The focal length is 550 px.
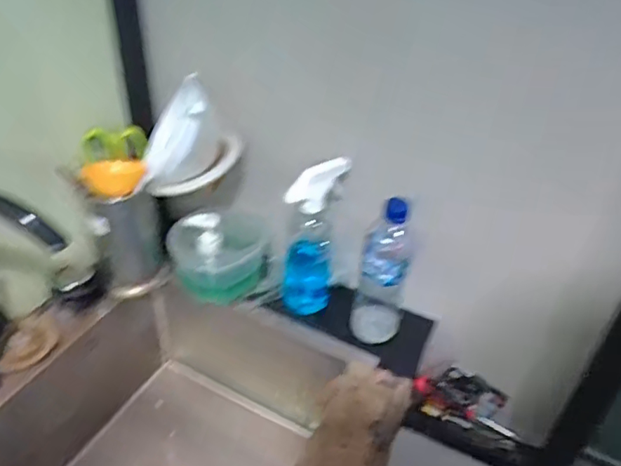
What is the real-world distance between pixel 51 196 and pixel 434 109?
50.3 centimetres

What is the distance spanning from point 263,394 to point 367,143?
1.414ft

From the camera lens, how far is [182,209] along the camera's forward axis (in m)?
0.871

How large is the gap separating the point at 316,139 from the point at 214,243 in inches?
8.06

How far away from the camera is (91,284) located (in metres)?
0.796

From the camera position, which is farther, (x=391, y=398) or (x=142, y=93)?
(x=142, y=93)

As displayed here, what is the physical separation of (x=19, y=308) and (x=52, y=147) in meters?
0.223

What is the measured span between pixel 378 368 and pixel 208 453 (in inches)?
18.38

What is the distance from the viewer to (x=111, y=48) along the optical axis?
0.732 metres

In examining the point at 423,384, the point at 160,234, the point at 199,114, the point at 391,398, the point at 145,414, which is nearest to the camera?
the point at 199,114

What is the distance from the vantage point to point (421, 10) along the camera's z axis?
0.341m

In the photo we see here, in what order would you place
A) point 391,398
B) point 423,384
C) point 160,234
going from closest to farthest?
point 391,398, point 160,234, point 423,384

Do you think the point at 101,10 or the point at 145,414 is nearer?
the point at 101,10

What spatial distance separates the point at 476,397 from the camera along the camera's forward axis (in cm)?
85.5

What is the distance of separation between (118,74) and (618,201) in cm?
71.8

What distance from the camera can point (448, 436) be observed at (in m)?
0.913

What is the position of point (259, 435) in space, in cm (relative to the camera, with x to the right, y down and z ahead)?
(-9.4, 37.8, 103.5)

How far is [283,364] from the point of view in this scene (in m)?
0.823

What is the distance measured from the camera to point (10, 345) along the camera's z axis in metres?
0.723

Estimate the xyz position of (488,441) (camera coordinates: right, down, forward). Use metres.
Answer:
(0.289, 0.337, 0.898)

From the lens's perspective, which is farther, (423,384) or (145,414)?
(145,414)

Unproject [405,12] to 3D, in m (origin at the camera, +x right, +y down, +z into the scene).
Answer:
(0.064, -0.149, 0.373)

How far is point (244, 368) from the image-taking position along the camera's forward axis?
2.861 ft
